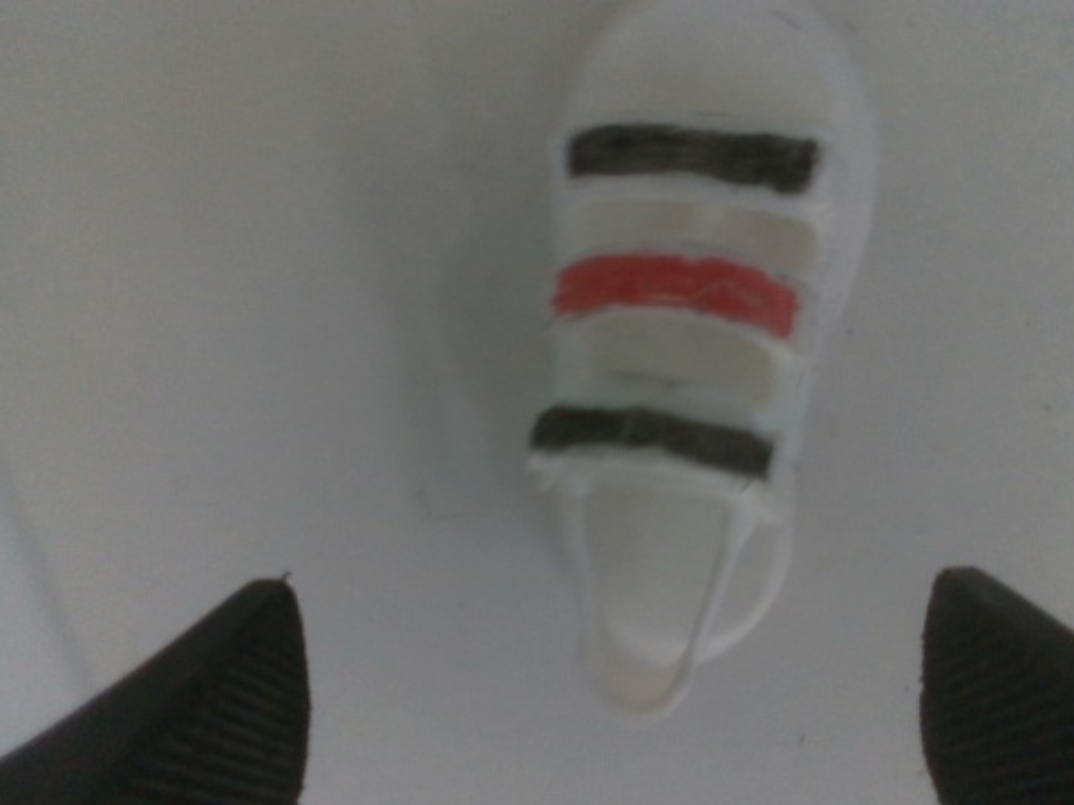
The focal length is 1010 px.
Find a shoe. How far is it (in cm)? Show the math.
Location: (681, 336)
Opposite edges: (551, 344), (815, 365)
Size in the image = √((815 - 551)² + (365 - 344)²) = 265 px
Actual size ≈ 4.3 cm
Depth = focal length · actual size / size in the image = 1010 · 4.3 / 265 = 16.4 cm
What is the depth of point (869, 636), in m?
0.209
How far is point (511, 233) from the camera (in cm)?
20.2
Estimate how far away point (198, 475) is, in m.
0.250
